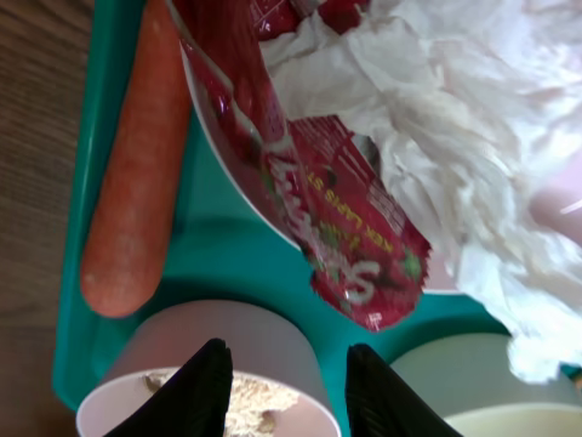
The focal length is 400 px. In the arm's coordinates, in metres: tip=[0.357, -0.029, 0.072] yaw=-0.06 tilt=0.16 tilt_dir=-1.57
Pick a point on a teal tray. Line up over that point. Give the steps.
Teal tray: pixel (224, 242)
Spot straight below the gripper: (286, 229)
Offset right in the picture ≈ -0.027 m
Offset up in the picture ≈ -0.025 m
Picture right, in the arm's axes = (cos(yaw), sin(yaw)) = (cos(-0.06), sin(-0.06)) = (0.998, -0.060)
Picture up, in the arm's axes = (-sin(yaw), cos(yaw)) = (0.060, 0.998)
Move = offset right * picture right + offset up * picture up = -0.027 * (0.998, -0.060) + (-0.025) * (0.060, 0.998) = (-0.028, -0.023) m
New position = tip + move = (0.357, -0.029) + (-0.028, -0.023) = (0.329, -0.052) m
Distance to move = sqrt((-0.028)^2 + (-0.023)^2) = 0.036 m
Lined up to begin with (within 0.02 m)? 0.036 >= 0.02, so no
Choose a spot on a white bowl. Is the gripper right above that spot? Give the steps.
White bowl: pixel (273, 357)
Spot straight below the gripper: (286, 229)
Offset right in the picture ≈ -0.005 m
Offset up in the picture ≈ -0.057 m
Picture right, in the arm's axes = (cos(yaw), sin(yaw)) = (cos(-0.06), sin(-0.06)) = (0.998, -0.060)
Picture up, in the arm's axes = (-sin(yaw), cos(yaw)) = (0.060, 0.998)
Move = offset right * picture right + offset up * picture up = -0.005 * (0.998, -0.060) + (-0.057) * (0.060, 0.998) = (-0.008, -0.057) m
New position = tip + move = (0.357, -0.029) + (-0.008, -0.057) = (0.349, -0.086) m
Distance to move = sqrt((-0.008)^2 + (-0.057)^2) = 0.058 m
Lined up (within 0.02 m)? 0.058 >= 0.02, so no
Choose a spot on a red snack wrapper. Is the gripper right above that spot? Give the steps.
Red snack wrapper: pixel (357, 237)
Spot straight below the gripper: (286, 229)
Offset right in the picture ≈ 0.020 m
Offset up in the picture ≈ 0.015 m, ignoring height (the point only appears below the landing spot because of the viewpoint)
Picture right, in the arm's axes = (cos(yaw), sin(yaw)) = (cos(-0.06), sin(-0.06)) = (0.998, -0.060)
Picture up, in the arm's axes = (-sin(yaw), cos(yaw)) = (0.060, 0.998)
Move = offset right * picture right + offset up * picture up = 0.020 * (0.998, -0.060) + 0.015 * (0.060, 0.998) = (0.021, 0.014) m
New position = tip + move = (0.357, -0.029) + (0.021, 0.014) = (0.378, -0.015) m
Distance to move = sqrt(0.021^2 + 0.014^2) = 0.025 m
Lined up (within 0.02 m)? 0.025 >= 0.02, so no
